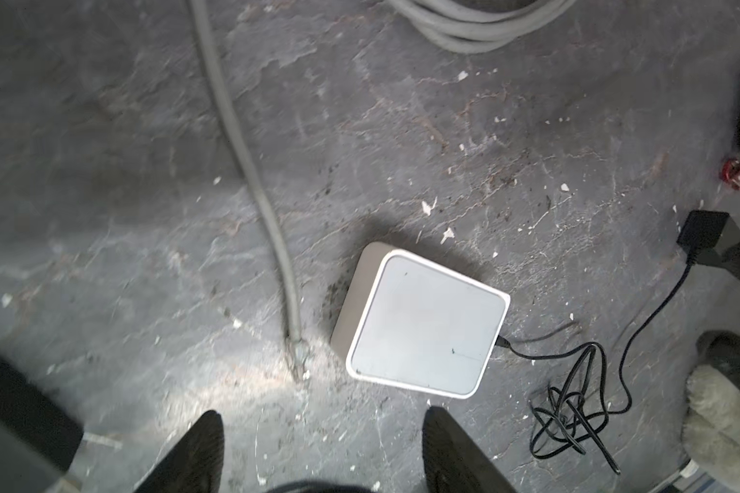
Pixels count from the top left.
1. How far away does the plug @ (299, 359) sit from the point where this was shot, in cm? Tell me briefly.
The plug @ (299, 359) appears at a camera distance of 18.7 centimetres.
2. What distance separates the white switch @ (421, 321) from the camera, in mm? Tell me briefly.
The white switch @ (421, 321) has a depth from the camera of 186 millimetres.
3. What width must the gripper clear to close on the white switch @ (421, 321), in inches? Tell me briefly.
The white switch @ (421, 321) is roughly 2.8 inches across.
